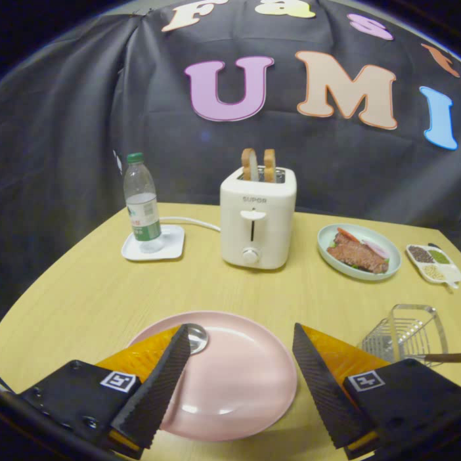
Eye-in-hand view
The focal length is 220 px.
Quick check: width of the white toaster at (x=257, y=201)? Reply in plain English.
0.117 m or so.
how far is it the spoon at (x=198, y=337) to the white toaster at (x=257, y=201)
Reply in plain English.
About 0.240 m apart.
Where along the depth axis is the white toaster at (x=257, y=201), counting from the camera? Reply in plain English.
Depth: 0.323 m.
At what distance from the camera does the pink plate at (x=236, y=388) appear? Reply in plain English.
I'd say 0.200 m.
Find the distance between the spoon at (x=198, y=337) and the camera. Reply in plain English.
It's roughly 0.256 m from the lens.
